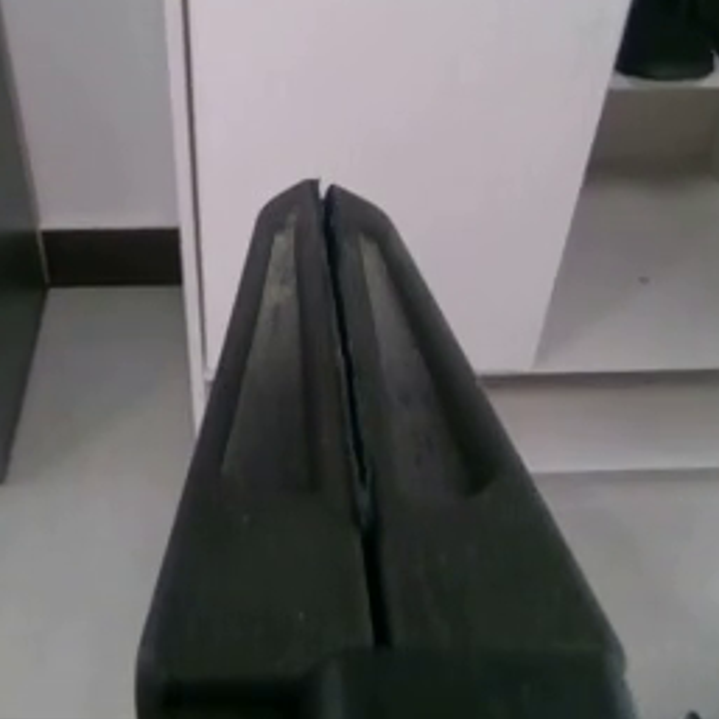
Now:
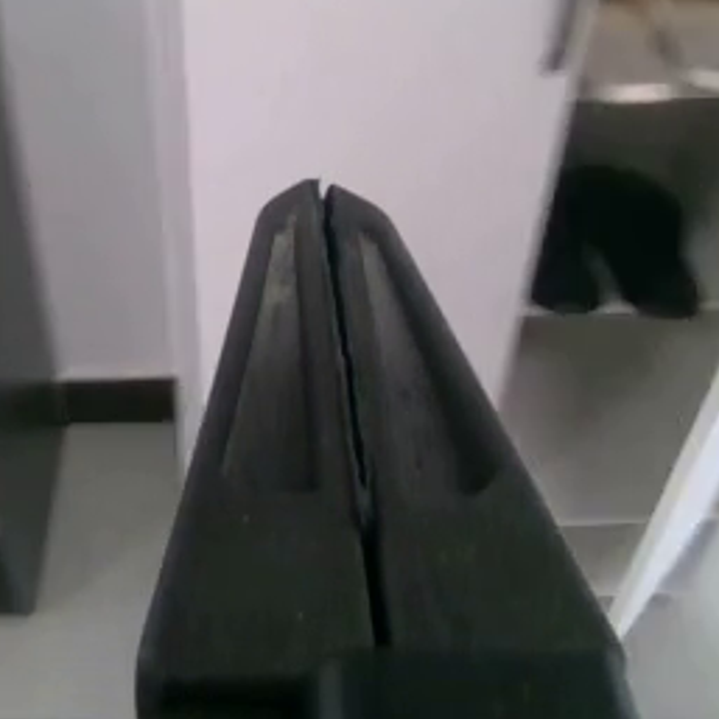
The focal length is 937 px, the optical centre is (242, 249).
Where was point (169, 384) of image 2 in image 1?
[173, 235]
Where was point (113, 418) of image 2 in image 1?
[105, 281]
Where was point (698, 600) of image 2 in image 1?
out of view
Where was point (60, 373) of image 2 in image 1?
[41, 222]
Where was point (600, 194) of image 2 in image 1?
out of view
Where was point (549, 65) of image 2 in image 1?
out of view
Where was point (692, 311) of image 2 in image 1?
out of view
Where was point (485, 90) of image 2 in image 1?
out of view
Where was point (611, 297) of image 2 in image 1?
out of view
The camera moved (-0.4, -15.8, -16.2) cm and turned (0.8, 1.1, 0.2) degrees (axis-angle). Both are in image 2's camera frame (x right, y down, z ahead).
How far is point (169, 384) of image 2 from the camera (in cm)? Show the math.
Match in image 1: (173, 235)
Lens distortion: small
With the camera's turn undone = (173, 235) rotated by (-0.8, -1.1, -0.2) degrees = (155, 248)
Parallax in y = 248 - 384 = -136 px
Pixels from centre = 248 - 249 = -1 px
Depth = (focal length · move down - pixels from centre · move ahead) / parallax = (937 · (-15.8) - (-1) · (-16.2)) / (-136) = (-14804.6 - 16.2) / (-136) = -14820.8 / (-136) = 109.0 cm
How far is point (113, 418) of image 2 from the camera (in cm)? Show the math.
Match in image 1: (105, 281)
Lens distortion: small
With the camera's turn undone = (105, 281) rotated by (-0.8, -1.1, -0.2) degrees = (87, 295)
Parallax in y = 295 - 418 = -123 px
Pixels from centre = 295 - 249 = 46 px
Depth = (focal length · move down - pixels from centre · move ahead) / parallax = (937 · (-15.8) - 46 · (-16.2)) / (-123) = (-14804.6 - (-745.2)) / (-123) = -14059.4 / (-123) = 114.3 cm
